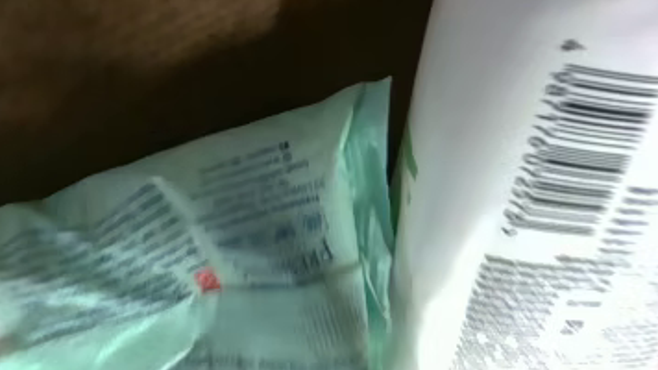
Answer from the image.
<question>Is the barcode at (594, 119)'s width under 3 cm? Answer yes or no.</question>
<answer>Yes</answer>
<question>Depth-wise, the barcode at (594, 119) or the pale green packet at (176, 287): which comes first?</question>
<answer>The barcode is closer to the camera.</answer>
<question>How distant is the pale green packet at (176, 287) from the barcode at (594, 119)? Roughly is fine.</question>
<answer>Just about 8 cm.</answer>
